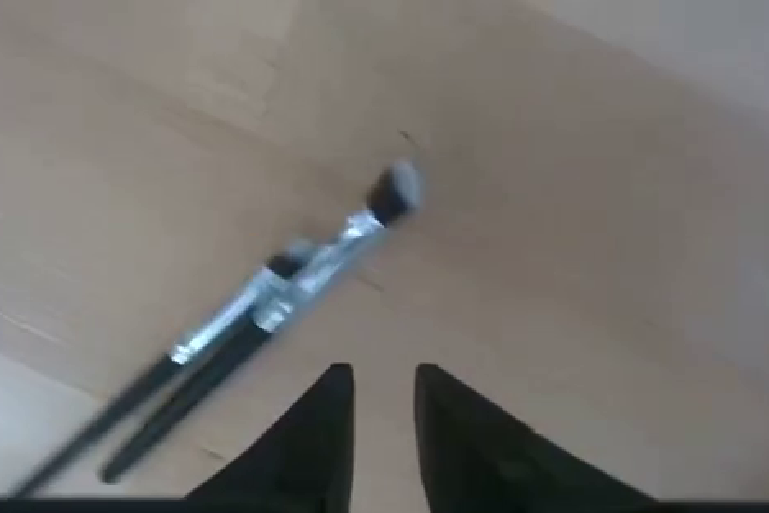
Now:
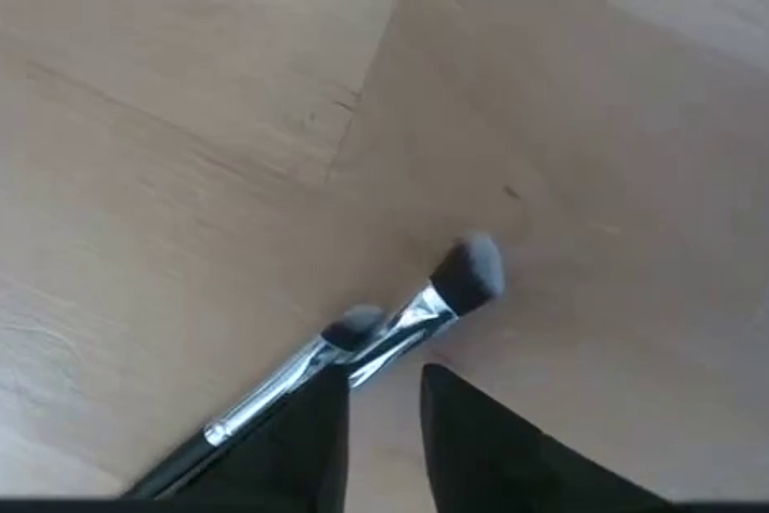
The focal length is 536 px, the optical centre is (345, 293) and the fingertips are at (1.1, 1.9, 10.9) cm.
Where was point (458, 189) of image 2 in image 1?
[365, 132]
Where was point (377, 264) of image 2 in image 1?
[304, 197]
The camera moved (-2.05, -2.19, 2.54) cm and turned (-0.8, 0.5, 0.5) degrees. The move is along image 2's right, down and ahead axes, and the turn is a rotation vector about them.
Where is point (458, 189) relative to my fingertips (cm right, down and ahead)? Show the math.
Match in image 1: (365, 132)
Lens distortion: small
Corrected for the turn = (365, 132) rotated by (0.8, -0.5, -0.5) degrees = (359, 124)
Parallax in x = 359 - 458 = -99 px
Pixels from centre = 359 - 345 = 14 px
Depth = (focal length × move right - pixels from centre × move ahead) / parallax = (536 × (-2.05) - 14 × 2.54) / (-99) = (-1098.8 - 35.56) / (-99) = -1134.36 / (-99) = 11.5 cm
Right of the camera = (x - centre x) × depth / focal length = (458 - 345) × 11.5 / 536 = 2.4 cm
Down from the camera = (y - centre y) × depth / focal length = (189 - 293) × 11.5 / 536 = -2.2 cm
From the fingertips = (right, down, depth) - fingertips = (2.4, -2.2, 11.5) - (1.1, 1.9, 10.9) = (1.3, -4.1, 0.6) cm
Between the fingers? no
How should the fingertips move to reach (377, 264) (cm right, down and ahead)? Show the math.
Match in image 1: (304, 197)
Lens distortion: small
Corrected for the turn = (304, 197) rotated by (0.8, -0.5, -0.5) degrees = (298, 190)
Parallax in x = 298 - 377 = -79 px
Pixels from centre = 298 - 345 = -47 px
Depth = (focal length × move right - pixels from centre × move ahead) / parallax = (536 × (-2.05) - (-47) × 2.54) / (-79) = (-1098.8 - (-119.38)) / (-79) = -979.42 / (-79) = 12.4 cm
Right of the camera = (x - centre x) × depth / focal length = (377 - 345) × 12.4 / 536 = 0.7 cm
Down from the camera = (y - centre y) × depth / focal length = (264 - 293) × 12.4 / 536 = -0.7 cm
From the fingertips = (right, down, depth) - fingertips = (0.7, -0.7, 12.4) - (1.1, 1.9, 10.9) = (-0.4, -2.6, 1.5) cm
Between the fingers? no
